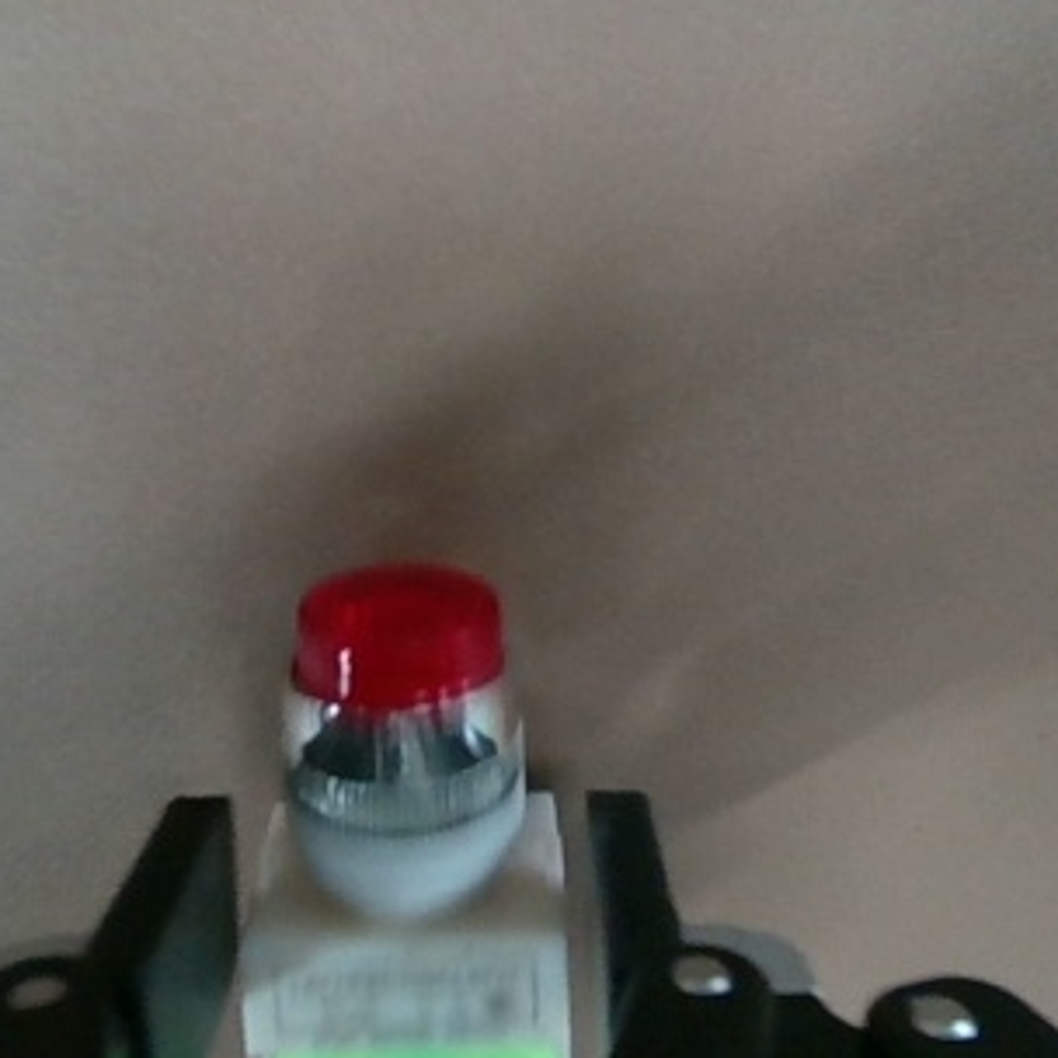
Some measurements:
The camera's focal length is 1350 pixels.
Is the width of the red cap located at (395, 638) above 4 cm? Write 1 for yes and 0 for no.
0
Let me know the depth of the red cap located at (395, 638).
Around 145 mm.
